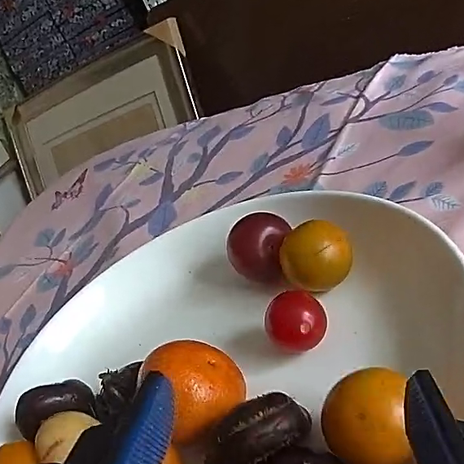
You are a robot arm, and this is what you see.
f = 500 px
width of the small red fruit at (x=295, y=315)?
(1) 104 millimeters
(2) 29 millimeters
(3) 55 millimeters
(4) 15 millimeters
(2)
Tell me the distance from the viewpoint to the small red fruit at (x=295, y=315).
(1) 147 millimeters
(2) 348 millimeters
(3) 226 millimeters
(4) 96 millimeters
(3)
